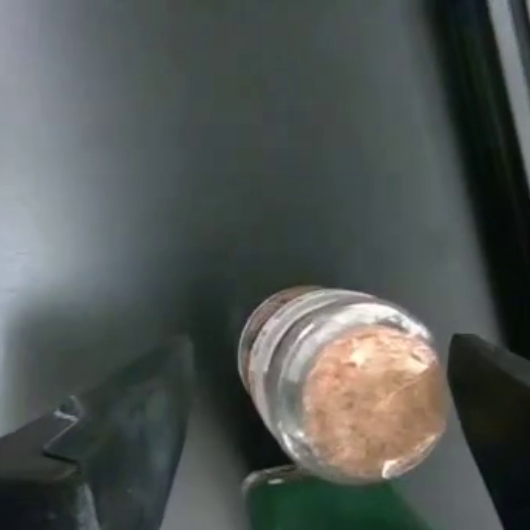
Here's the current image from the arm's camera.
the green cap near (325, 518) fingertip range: 4.8 cm.
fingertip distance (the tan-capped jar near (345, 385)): 1.0 cm.
